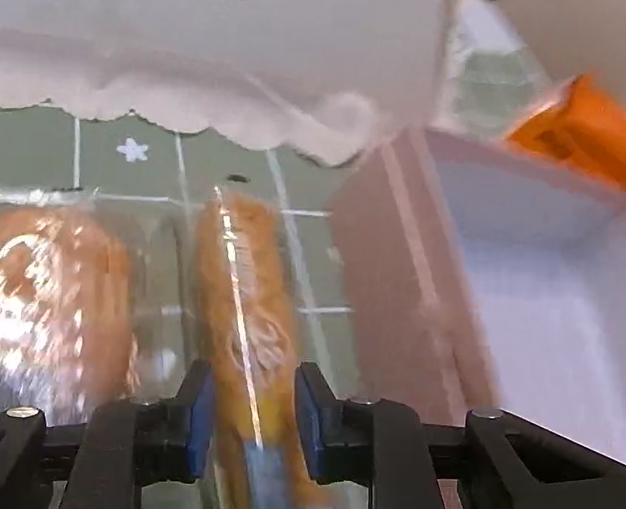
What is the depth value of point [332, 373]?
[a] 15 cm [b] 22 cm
b

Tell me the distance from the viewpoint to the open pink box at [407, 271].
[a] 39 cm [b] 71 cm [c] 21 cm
c

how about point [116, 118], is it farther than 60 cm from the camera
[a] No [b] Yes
a

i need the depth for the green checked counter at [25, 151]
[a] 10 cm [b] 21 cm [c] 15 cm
b

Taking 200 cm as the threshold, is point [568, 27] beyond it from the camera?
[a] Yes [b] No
b

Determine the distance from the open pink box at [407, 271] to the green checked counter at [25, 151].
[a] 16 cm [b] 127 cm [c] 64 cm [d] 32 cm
a

